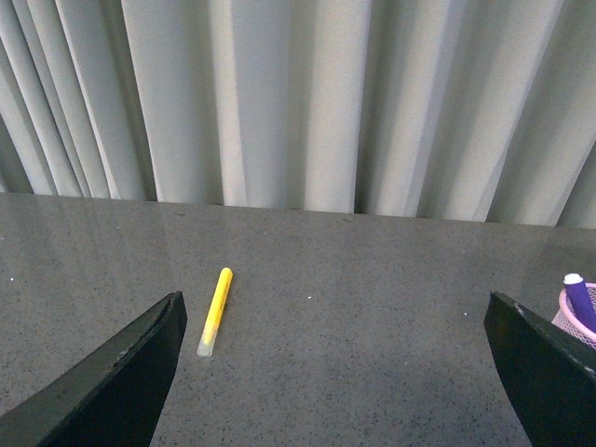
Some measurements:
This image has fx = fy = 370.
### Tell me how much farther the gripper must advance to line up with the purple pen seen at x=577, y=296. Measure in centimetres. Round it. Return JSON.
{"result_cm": 19}

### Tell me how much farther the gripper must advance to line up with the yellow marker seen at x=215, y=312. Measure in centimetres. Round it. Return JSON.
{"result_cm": 25}

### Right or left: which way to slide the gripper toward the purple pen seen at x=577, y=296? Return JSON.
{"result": "right"}

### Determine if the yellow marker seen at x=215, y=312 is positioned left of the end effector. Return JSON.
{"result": true}

